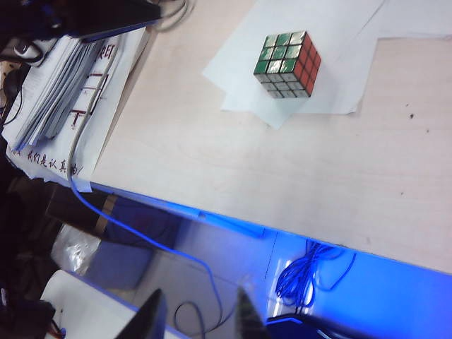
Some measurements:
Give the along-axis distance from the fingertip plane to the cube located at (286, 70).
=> 32.5 cm or so.
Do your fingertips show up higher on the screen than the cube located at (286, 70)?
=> No.
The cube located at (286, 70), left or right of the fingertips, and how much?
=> Something like 6.9 cm to the right.
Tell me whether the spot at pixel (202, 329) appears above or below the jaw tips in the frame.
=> In the frame, the spot at pixel (202, 329) is below the jaw tips.
